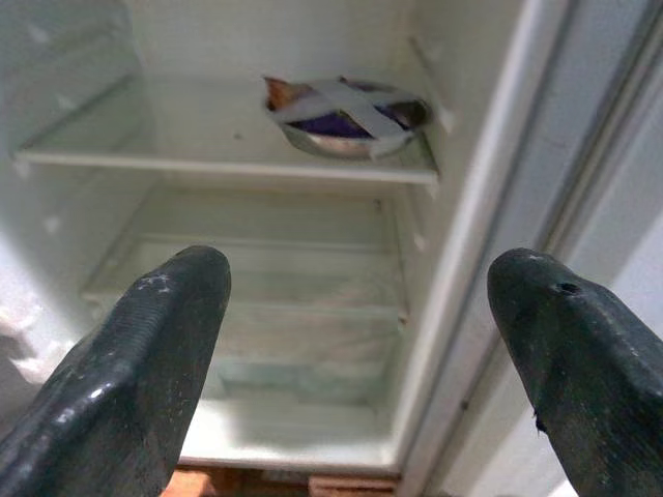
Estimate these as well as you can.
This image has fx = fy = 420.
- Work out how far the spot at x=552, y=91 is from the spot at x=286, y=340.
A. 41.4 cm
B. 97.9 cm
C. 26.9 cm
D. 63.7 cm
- A. 41.4 cm
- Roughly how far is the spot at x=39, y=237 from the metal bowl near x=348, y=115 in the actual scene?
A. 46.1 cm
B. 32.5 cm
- B. 32.5 cm
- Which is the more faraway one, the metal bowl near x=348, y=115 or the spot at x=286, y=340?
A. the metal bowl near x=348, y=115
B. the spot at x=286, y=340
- B. the spot at x=286, y=340
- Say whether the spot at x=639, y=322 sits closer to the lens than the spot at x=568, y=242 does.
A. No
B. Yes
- B. Yes
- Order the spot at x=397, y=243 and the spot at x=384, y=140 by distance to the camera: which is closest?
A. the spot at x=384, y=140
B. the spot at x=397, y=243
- A. the spot at x=384, y=140
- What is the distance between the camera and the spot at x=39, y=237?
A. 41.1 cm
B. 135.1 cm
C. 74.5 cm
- A. 41.1 cm
